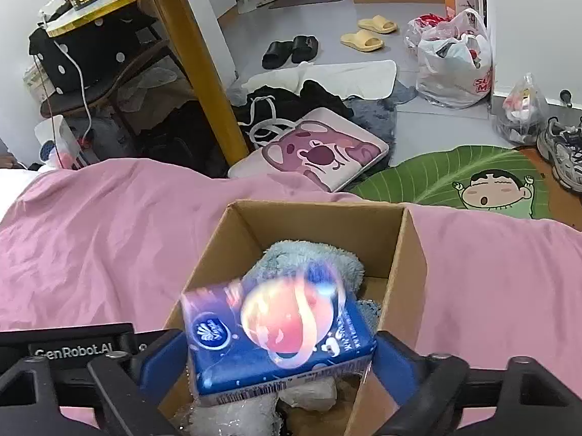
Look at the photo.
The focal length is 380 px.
Depth comparison of the blue plastic tissue pack seen at (268, 336) and the cardboard box seen at (378, 231): the farther is the cardboard box.
The real-world length of the blue plastic tissue pack seen at (268, 336) comes to approximately 2.3 inches.
